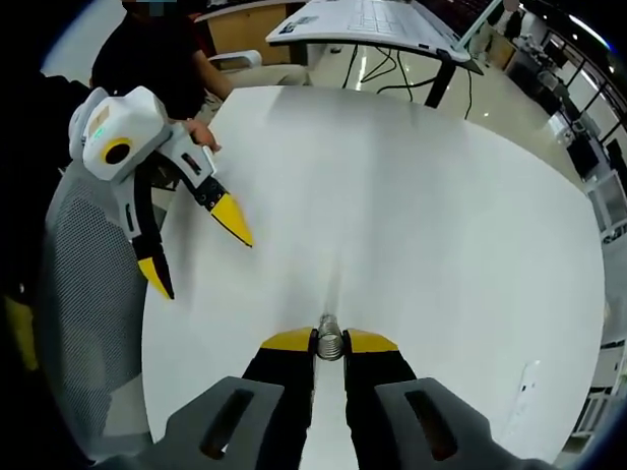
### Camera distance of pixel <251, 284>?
22.4 centimeters

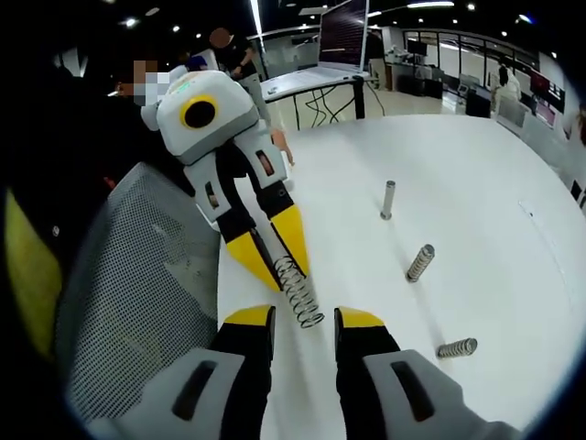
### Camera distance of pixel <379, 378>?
4.5 centimeters

